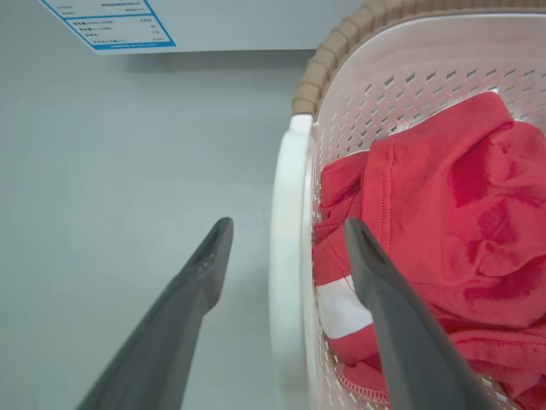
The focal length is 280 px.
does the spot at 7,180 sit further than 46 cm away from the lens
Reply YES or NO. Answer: NO
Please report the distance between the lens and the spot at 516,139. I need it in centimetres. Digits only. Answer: 17.1
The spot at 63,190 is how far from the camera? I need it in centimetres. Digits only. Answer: 26.4
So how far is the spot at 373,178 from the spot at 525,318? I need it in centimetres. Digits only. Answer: 12.6
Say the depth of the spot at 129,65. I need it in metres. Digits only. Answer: 0.285
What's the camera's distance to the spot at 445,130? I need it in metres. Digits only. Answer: 0.167
